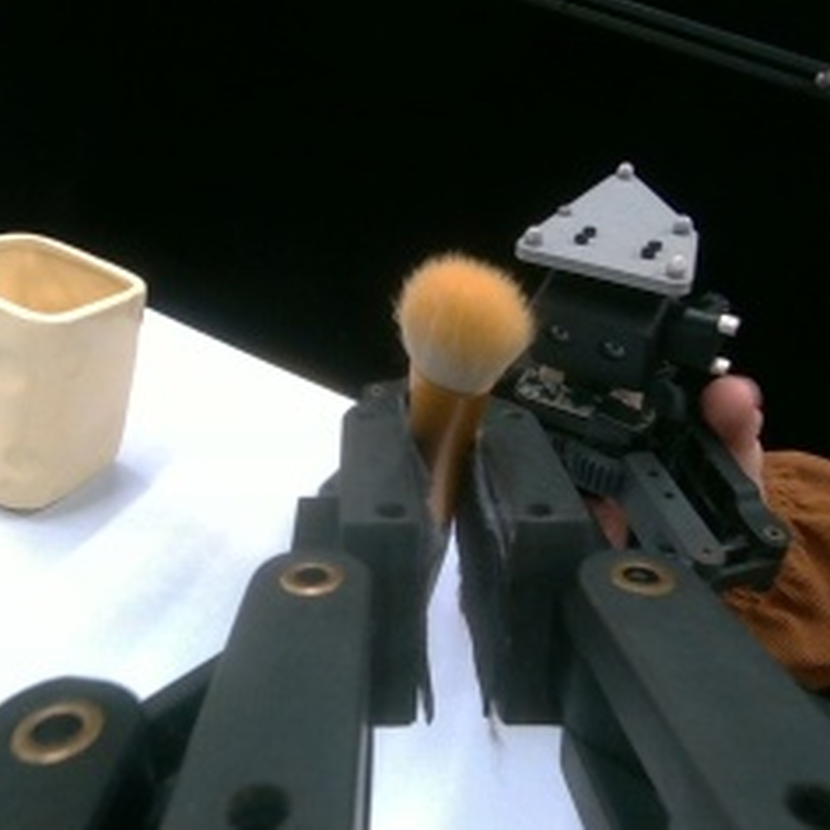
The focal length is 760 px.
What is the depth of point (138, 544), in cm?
38.3
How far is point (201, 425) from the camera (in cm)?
49.4
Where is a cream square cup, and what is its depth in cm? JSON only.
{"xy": [19, 436], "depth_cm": 34.7}
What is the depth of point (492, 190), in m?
1.02
